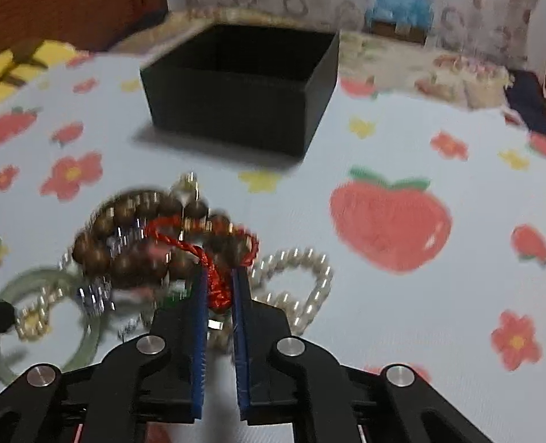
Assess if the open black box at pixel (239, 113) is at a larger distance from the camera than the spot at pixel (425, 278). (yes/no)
Yes
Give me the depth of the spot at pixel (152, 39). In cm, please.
Approx. 103.6 centimetres
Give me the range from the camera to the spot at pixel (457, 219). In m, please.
Approx. 0.207 metres
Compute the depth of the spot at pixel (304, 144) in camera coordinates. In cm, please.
Approx. 23.4 centimetres
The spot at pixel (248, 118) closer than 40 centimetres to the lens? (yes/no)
Yes
